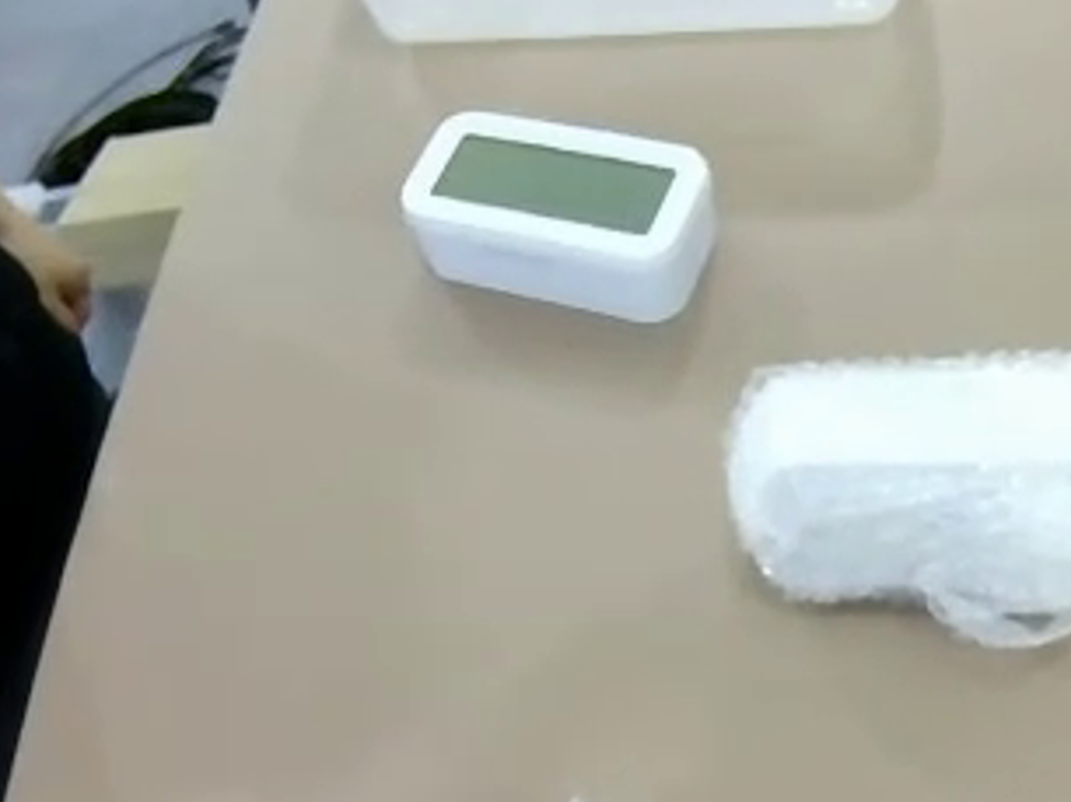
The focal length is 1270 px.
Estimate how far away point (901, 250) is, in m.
0.570
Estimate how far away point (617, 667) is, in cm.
49.7
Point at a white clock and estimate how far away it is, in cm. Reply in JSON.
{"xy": [572, 215], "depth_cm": 55.0}
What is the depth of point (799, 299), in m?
0.566
